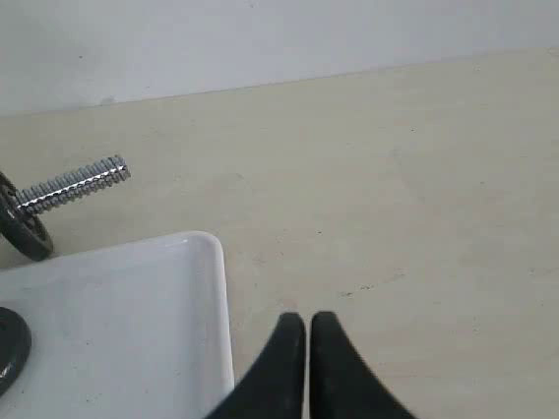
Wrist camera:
Operator: I need to line up with the tray @ column 148, row 324. How far sideways?
Robot: For the fingers to line up with the tray @ column 148, row 324, the hand should shift 0.114 meters left.
Operator: how far is the tray @ column 148, row 324 in front of gripper along the direction its pointing
Robot: Measured along the approach axis, the fingertips are short of the tray @ column 148, row 324 by 0.195 meters.
